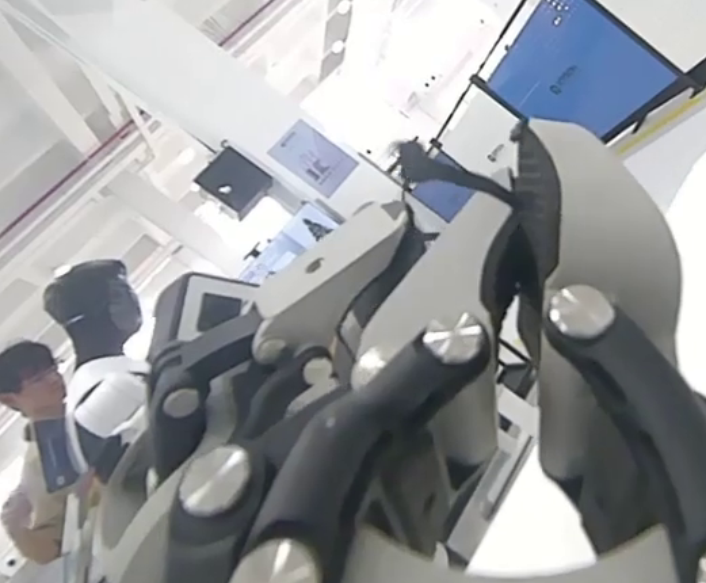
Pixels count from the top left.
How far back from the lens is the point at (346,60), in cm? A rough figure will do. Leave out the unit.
791

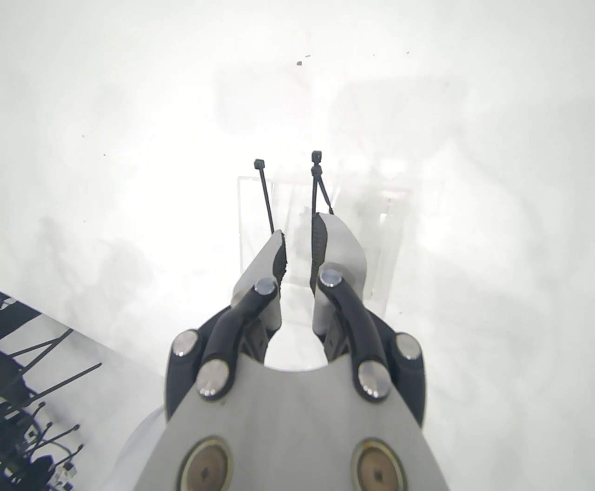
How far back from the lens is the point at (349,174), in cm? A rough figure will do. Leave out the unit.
14

